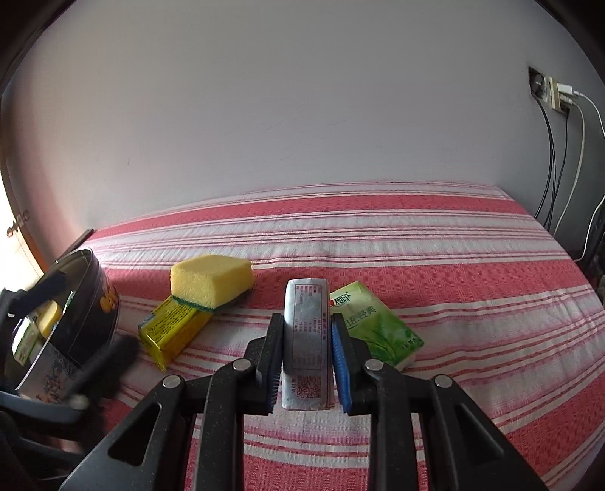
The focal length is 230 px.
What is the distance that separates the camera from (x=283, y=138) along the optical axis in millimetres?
371

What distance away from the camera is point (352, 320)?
0.159 meters

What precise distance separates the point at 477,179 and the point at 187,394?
536 millimetres

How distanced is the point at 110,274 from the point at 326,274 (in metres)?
0.367

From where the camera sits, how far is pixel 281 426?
0.120 metres

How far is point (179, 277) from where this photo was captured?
0.159 meters

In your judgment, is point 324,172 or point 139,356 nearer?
point 139,356

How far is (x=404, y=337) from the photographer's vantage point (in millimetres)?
143

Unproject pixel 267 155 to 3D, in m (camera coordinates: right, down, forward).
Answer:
(-0.070, -0.196, 0.394)

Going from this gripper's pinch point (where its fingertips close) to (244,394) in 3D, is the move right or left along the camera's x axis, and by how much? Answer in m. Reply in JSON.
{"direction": "left", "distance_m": 0.022}

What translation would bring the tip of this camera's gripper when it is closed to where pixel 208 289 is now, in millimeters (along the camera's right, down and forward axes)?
(-71, -17, 26)

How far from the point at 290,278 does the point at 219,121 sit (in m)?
0.336

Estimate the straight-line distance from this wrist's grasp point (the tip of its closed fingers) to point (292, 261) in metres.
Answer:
0.132

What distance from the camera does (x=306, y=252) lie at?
0.265 meters

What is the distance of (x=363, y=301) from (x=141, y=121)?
502mm

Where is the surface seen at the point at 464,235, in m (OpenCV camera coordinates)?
(0.203, -0.034, 0.249)

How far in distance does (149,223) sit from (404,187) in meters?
0.530

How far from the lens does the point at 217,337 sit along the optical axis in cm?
18.4

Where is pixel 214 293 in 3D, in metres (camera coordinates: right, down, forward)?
(-0.065, 0.022, 0.156)

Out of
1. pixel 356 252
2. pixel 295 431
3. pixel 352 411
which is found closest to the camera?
pixel 352 411

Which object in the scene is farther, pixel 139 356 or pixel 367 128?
pixel 367 128

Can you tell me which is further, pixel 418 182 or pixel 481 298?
pixel 418 182

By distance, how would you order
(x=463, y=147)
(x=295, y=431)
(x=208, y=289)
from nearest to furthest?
(x=295, y=431) → (x=208, y=289) → (x=463, y=147)

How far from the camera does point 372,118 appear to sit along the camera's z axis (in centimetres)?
32.5

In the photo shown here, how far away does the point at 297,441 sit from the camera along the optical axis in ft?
0.364

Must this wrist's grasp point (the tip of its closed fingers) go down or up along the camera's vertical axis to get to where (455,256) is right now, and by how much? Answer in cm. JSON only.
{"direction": "up", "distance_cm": 4.2}

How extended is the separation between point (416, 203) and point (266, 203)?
0.255 metres
